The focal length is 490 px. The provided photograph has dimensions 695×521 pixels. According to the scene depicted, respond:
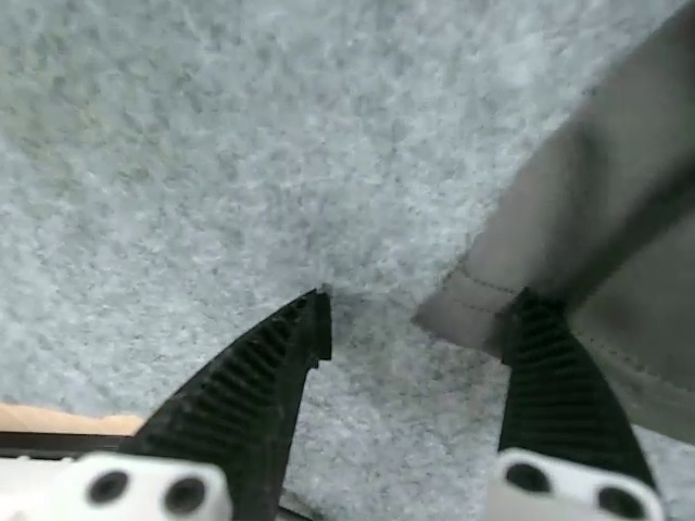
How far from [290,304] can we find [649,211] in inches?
3.13

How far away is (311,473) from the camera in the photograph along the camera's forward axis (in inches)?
6.20

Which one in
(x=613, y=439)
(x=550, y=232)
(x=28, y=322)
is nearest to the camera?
(x=613, y=439)

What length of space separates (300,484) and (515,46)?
141mm

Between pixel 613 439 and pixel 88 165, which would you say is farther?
pixel 88 165

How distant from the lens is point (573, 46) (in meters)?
0.088

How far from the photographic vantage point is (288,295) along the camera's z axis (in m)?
0.122

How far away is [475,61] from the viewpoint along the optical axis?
90mm

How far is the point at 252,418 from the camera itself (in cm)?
9.2

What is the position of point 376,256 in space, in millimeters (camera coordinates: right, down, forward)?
(8, 1, 114)

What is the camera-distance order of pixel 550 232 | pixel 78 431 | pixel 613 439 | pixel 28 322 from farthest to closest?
pixel 78 431 > pixel 28 322 > pixel 550 232 > pixel 613 439

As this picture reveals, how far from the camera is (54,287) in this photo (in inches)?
5.00

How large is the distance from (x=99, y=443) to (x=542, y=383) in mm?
139

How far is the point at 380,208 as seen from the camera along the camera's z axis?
0.108m

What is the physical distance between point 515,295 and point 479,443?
2.08 inches

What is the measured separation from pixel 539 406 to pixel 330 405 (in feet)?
0.221

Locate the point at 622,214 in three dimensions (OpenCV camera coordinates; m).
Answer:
(0.058, -0.008, 0.102)

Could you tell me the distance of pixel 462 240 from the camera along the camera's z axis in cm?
11.0

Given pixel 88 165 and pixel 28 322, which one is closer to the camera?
pixel 88 165

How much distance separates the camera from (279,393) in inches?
3.94

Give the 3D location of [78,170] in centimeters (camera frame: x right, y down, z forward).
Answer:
(-5.8, -1.8, 10.9)

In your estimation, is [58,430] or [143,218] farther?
[58,430]

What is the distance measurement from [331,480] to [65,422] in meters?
0.087
